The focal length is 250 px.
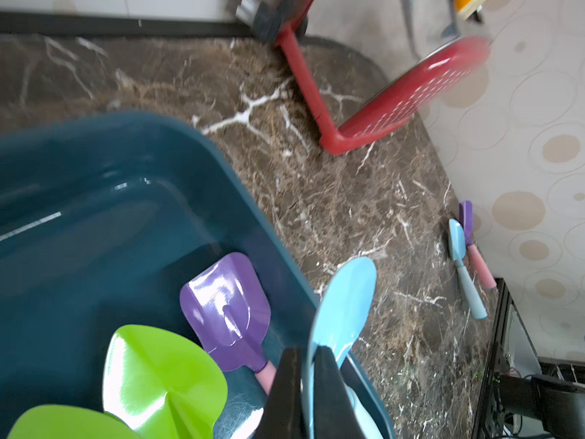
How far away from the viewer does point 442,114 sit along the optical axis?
629mm

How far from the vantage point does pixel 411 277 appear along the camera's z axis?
42.2cm

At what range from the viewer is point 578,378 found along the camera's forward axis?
24.79 inches

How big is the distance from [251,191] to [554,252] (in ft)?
2.574

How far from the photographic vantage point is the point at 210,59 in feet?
0.958

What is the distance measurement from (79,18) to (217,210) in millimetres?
216

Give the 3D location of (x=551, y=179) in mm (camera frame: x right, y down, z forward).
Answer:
(605, -88, 537)

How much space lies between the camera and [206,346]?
200 mm

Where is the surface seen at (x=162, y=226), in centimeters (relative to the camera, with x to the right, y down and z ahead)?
(-11.0, 0.6, 21.6)

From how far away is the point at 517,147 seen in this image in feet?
1.822

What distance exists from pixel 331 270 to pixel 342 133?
0.572ft

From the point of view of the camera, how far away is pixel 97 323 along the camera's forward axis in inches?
7.16

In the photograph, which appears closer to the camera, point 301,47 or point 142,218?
point 142,218

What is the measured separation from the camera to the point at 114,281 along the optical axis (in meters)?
0.192

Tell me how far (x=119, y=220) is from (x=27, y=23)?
0.561ft

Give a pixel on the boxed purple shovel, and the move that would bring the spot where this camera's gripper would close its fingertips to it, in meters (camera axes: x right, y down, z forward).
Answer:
(228, 307), offset (-0.061, 0.022, 0.125)

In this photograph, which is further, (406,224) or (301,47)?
(406,224)

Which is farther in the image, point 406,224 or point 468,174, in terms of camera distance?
point 468,174
